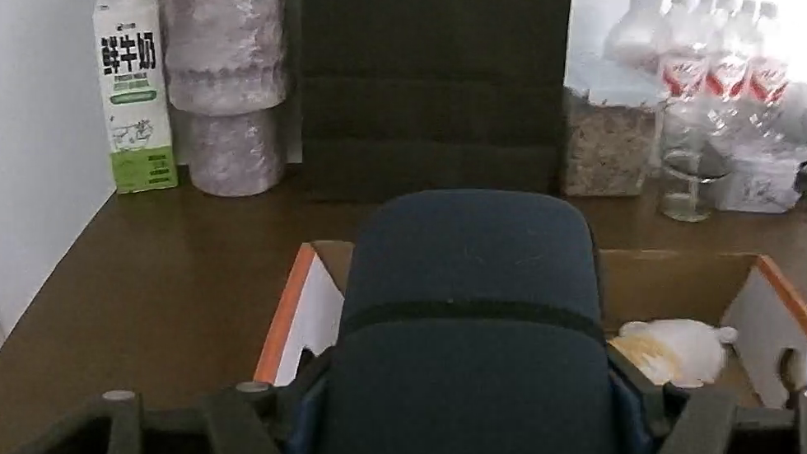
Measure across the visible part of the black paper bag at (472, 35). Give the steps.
Real span ≈ 25.3 cm
Edge pixels: (301, 25), (566, 41)
Apparent span = √((566 − 301)² + (41 − 25)²) = 265 px
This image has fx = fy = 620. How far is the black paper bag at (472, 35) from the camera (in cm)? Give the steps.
Distance = focal length × real span ÷ apparent span = 620 × 25.3 ÷ 265 = 59.2 cm
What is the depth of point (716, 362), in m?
0.352
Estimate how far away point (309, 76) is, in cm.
57.0
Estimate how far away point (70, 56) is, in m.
0.630
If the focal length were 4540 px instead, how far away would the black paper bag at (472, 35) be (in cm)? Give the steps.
Distance = focal length × real span ÷ apparent span = 4540 × 25.3 ÷ 265 = 433.4 cm
